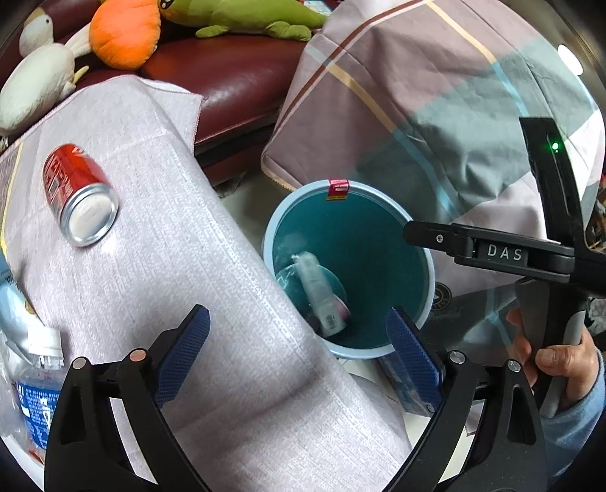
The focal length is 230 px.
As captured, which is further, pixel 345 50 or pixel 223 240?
pixel 345 50

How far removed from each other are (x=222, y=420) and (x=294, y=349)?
0.242 feet

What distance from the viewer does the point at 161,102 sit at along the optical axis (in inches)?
12.24

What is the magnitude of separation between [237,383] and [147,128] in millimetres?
269

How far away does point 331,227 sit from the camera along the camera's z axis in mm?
391

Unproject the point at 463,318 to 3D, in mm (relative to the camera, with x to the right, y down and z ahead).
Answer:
(277, 119, 300)

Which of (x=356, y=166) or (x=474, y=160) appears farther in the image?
(x=356, y=166)

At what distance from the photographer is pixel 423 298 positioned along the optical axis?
0.272 metres

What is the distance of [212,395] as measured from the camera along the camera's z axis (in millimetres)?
124

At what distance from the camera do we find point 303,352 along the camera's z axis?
0.153 meters

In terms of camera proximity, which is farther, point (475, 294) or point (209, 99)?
point (209, 99)

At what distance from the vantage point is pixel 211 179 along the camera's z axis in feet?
1.908

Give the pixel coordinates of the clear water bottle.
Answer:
[36, 382]

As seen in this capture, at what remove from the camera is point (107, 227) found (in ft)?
0.476

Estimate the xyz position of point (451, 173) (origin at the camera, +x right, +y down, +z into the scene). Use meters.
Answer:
(0.202, -0.094, 0.244)

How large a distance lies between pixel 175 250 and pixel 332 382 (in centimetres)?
15.3

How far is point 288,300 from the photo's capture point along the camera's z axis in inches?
6.82

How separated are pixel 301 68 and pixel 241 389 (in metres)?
0.403
